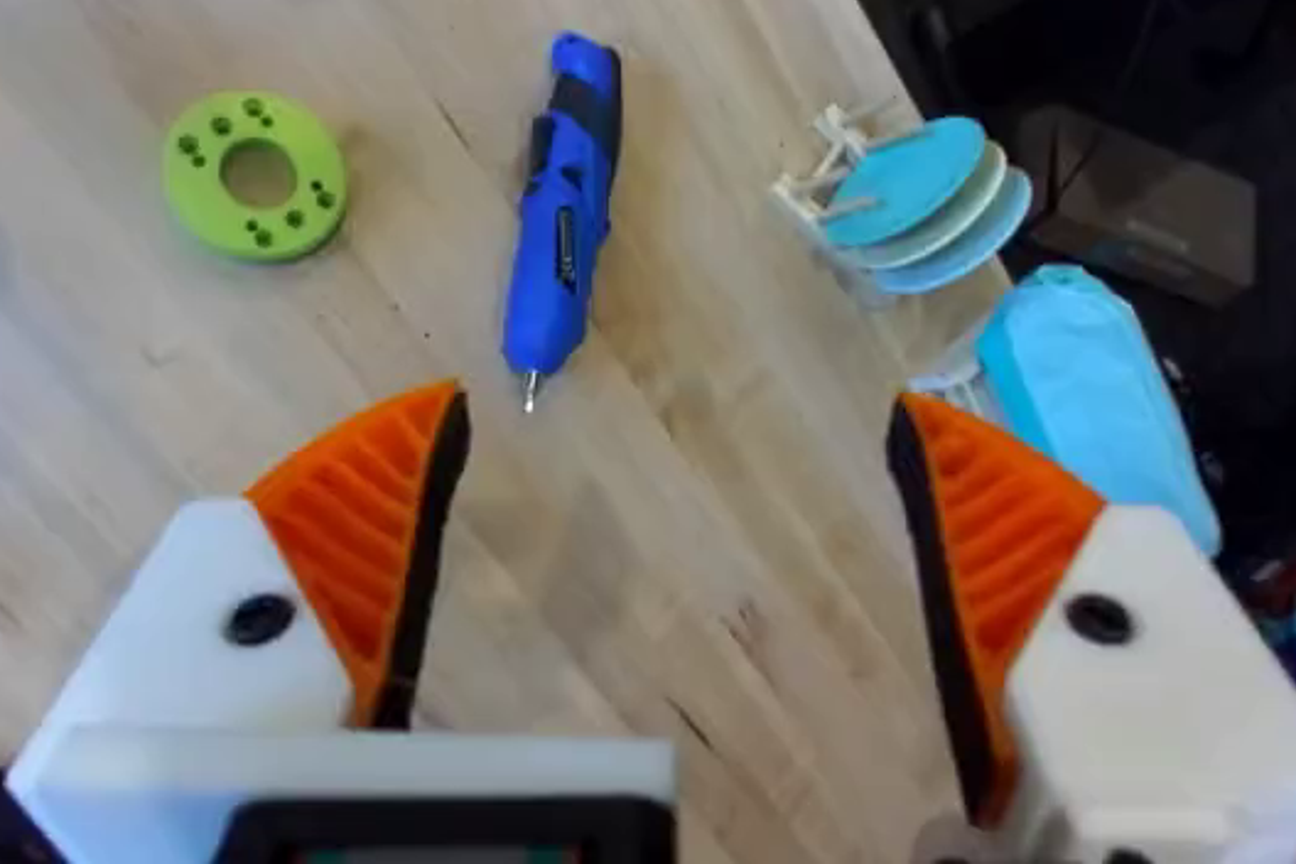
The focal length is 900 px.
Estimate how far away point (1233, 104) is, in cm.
219.7
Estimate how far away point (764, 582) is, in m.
0.612
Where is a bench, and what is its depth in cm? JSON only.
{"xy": [65, 303], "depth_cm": 44.6}
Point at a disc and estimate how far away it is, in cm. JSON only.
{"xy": [254, 173], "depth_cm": 48.1}
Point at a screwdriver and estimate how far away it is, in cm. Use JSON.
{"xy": [565, 204], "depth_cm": 51.5}
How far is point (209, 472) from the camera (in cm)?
47.1
